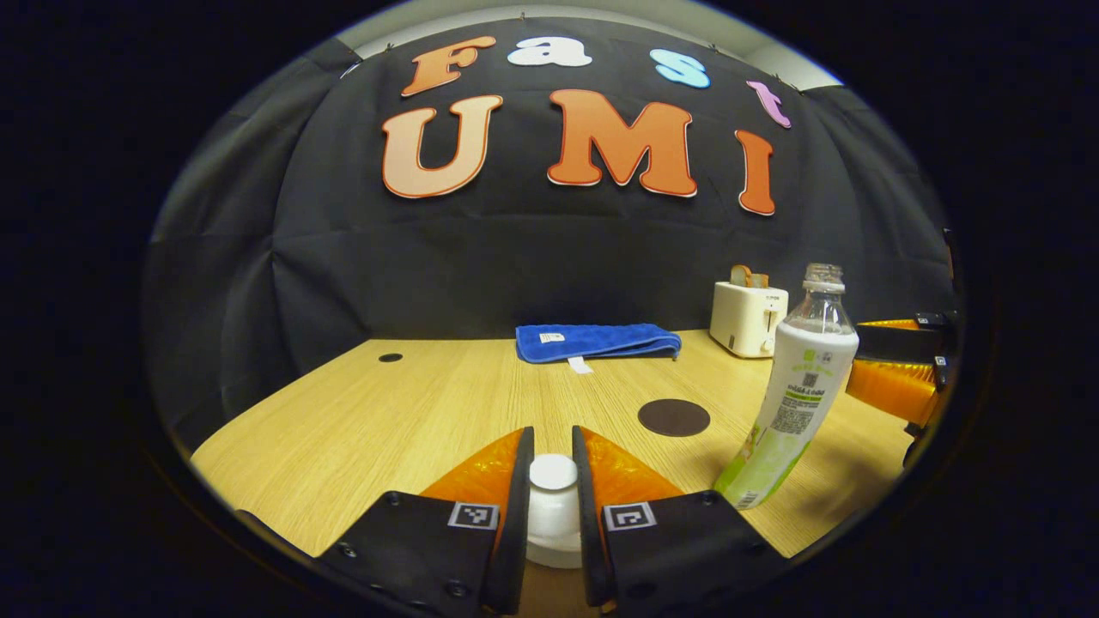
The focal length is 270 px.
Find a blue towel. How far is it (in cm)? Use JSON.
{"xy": [547, 342], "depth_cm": 59.0}
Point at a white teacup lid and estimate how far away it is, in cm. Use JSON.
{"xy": [551, 466], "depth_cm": 10.2}
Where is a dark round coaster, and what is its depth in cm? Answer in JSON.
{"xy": [673, 417], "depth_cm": 31.7}
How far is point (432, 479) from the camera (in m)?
0.207
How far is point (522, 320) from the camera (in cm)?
65.1
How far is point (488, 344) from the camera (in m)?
0.632
